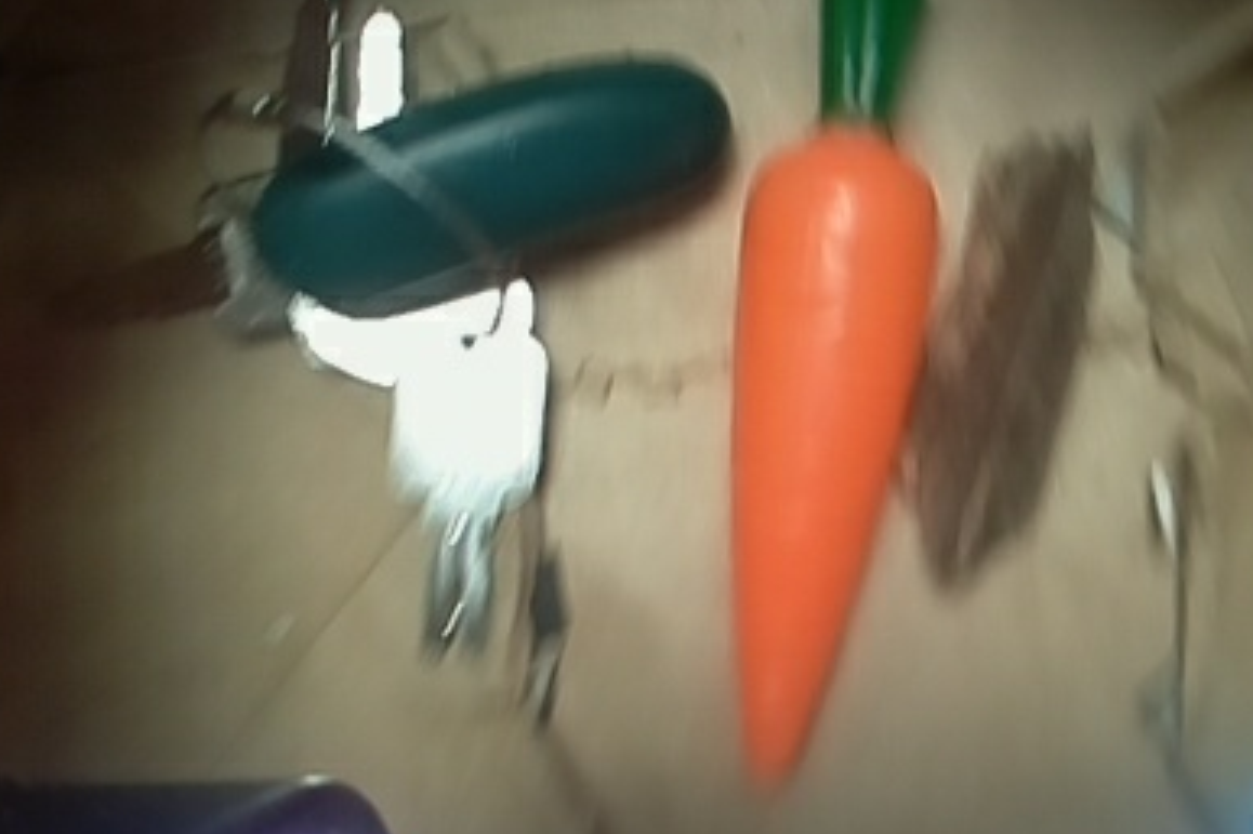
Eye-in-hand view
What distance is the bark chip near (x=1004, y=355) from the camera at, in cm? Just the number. 17.4
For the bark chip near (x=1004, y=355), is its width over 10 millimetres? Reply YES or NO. YES
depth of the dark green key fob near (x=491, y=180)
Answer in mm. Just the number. 163
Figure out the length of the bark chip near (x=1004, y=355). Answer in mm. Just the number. 76
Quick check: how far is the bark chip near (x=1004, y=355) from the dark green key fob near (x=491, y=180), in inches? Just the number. 3.4
